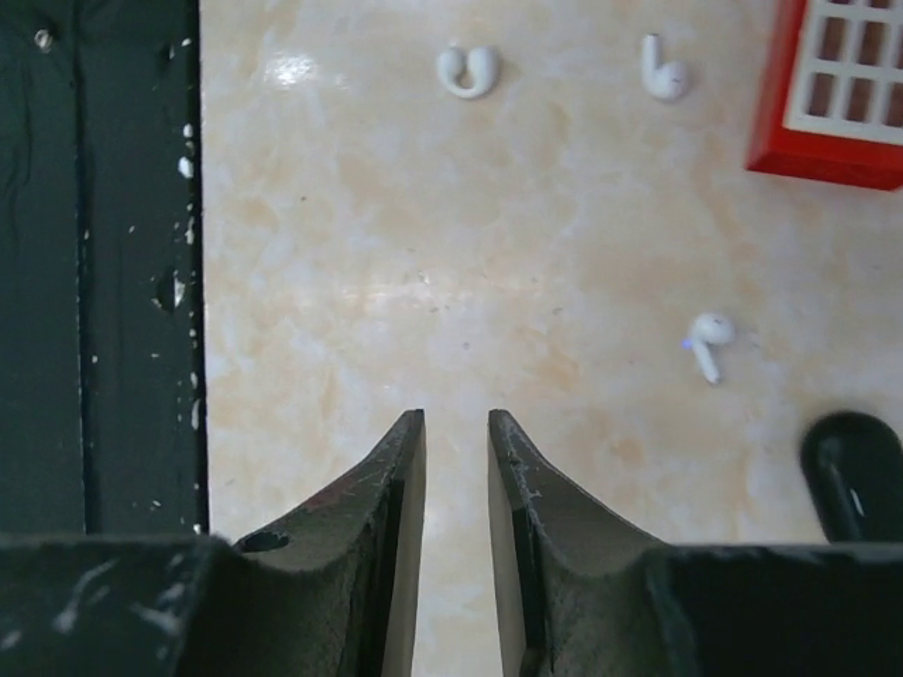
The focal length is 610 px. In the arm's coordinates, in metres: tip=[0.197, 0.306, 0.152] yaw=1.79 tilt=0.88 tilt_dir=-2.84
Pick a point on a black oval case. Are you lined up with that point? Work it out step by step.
Black oval case: at (862, 477)
Spot straight below the gripper: (494, 389)
Error right in the picture ≈ 0.152 m
Error up in the picture ≈ -0.033 m
Picture right, in the arm's axes = (cos(yaw), sin(yaw)) = (cos(1.79), sin(1.79)) = (-0.217, 0.976)
Picture up, in the arm's axes = (-sin(yaw), cos(yaw)) = (-0.976, -0.217)
Move = error right × picture right + error up × picture up = 0.152 × (-0.217, 0.976) + (-0.033) × (-0.976, -0.217) = (-0.001, 0.156) m
Target = tip + move = (0.197, 0.306) + (-0.001, 0.156) = (0.196, 0.462) m
Distance to move = √((-0.001)² + 0.156²) = 0.156 m
Lined up (within 0.02 m)? 0.156 ≥ 0.02, so no
